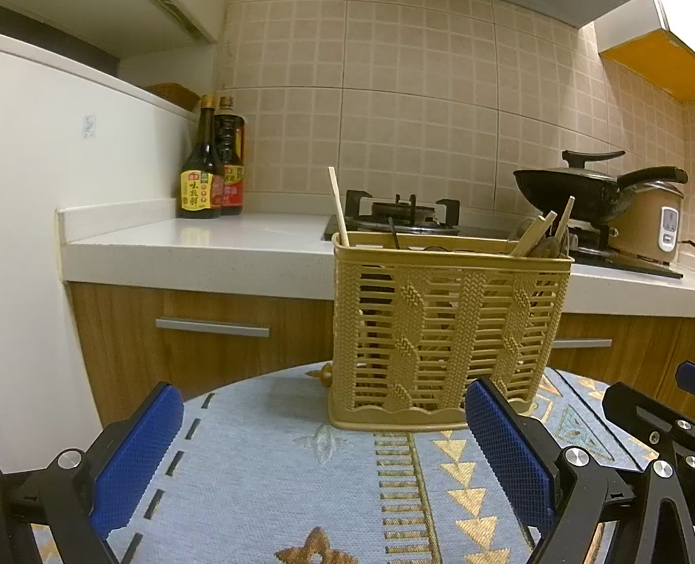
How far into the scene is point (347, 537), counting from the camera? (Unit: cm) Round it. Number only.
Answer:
17
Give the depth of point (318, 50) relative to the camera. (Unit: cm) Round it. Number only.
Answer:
82
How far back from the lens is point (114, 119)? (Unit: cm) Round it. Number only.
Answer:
43
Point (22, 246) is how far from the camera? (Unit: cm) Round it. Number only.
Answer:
28
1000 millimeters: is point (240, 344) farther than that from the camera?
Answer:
No
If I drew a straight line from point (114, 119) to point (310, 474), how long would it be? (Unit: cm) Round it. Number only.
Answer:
56
